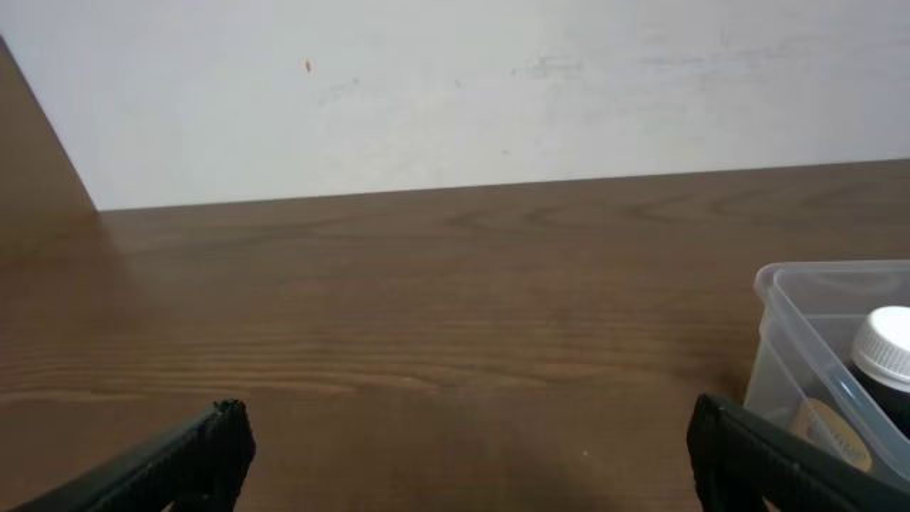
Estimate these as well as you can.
the white cap axial distance ahead of gripper = 2.9 in
the container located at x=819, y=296 fingertip range = 9.9 in
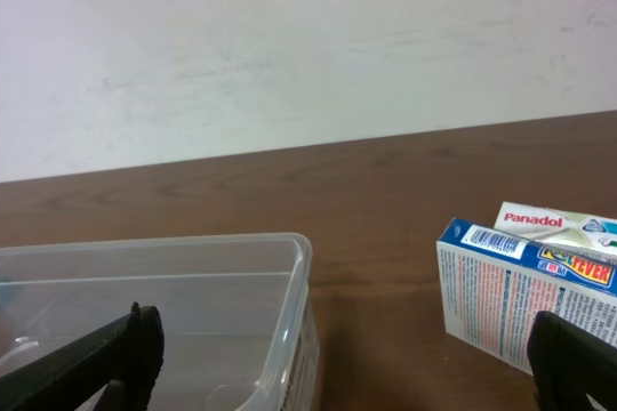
the container located at x=223, y=283 axial distance ahead of gripper = 6.2 in
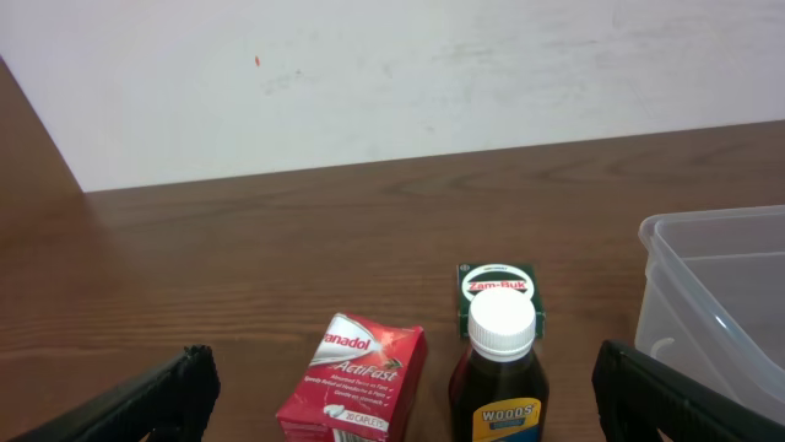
the green Zam-Buk box located at x=481, y=276 axial distance ahead of gripper = 8.1 in
